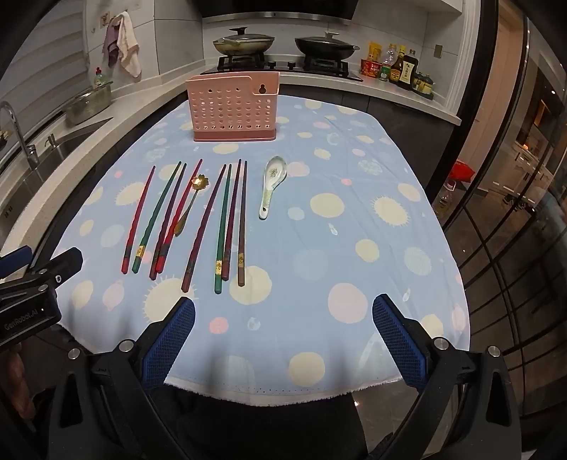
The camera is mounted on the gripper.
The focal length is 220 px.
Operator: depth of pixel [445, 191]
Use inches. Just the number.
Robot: 47.4
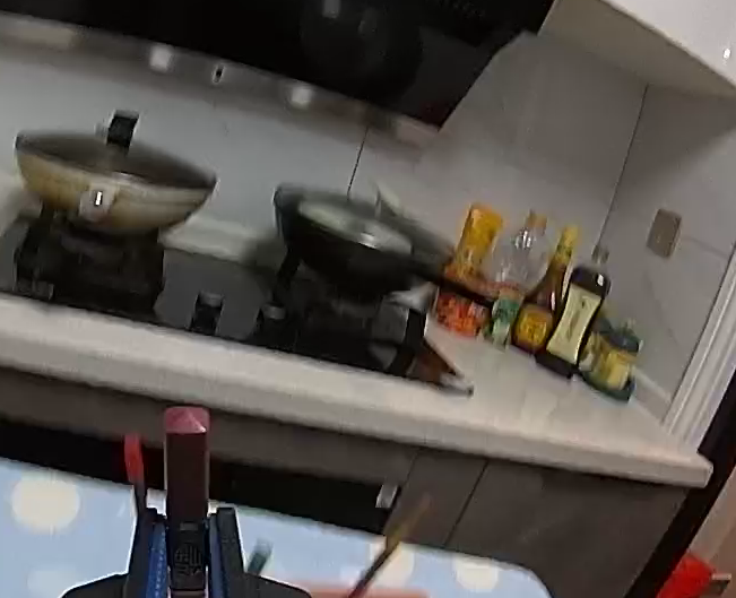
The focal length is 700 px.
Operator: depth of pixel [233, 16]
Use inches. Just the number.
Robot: 44.2
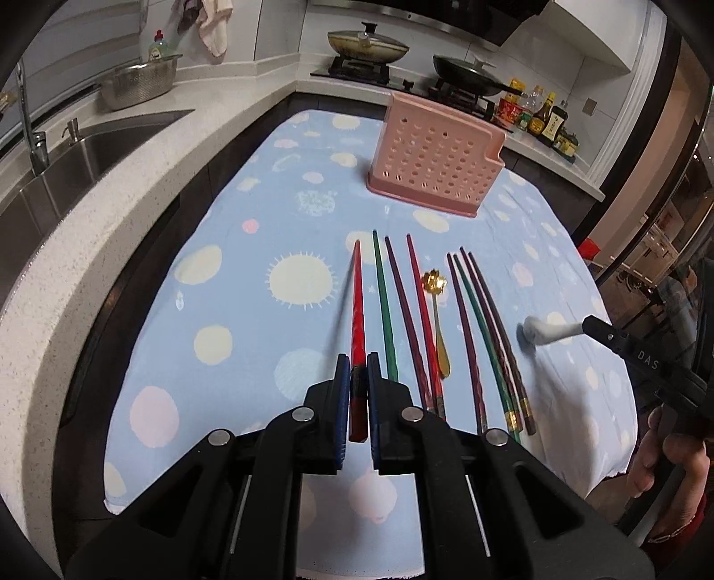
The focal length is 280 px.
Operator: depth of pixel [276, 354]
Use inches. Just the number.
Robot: 8.2
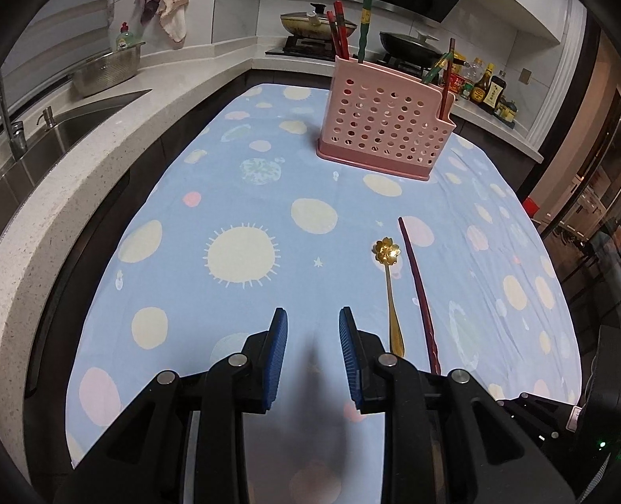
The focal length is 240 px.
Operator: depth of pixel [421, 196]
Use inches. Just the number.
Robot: 12.2
